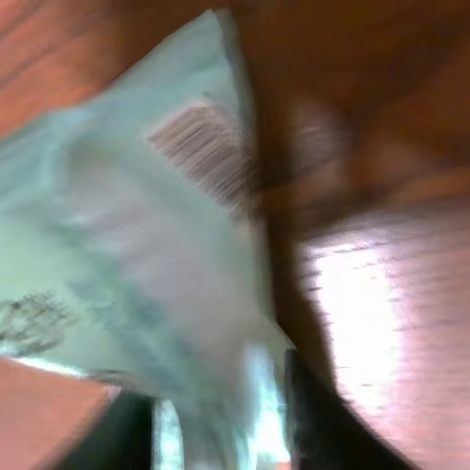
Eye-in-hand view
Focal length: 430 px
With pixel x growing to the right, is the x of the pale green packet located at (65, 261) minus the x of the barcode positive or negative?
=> negative
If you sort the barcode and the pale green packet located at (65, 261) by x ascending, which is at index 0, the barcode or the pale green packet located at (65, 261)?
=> the pale green packet
